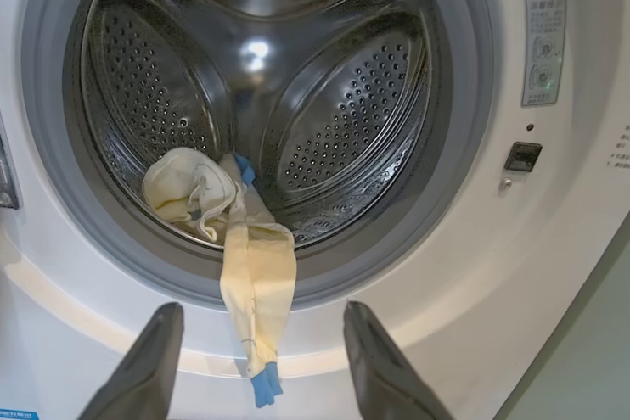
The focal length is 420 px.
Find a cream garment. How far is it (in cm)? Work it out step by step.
Position in the image: (261, 259)
Opposite edges: (221, 280), (295, 280)
Span in pixels = 295 - 221 = 74 px
Actual span ~ 6.9 cm
Depth = focal length * actual span / span in pixels = 420 * 6.9 / 74 = 39.2 cm
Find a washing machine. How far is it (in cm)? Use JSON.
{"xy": [446, 95], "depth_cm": 29.6}
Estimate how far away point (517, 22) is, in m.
0.259
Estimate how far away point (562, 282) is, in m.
0.357
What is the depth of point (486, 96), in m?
0.285
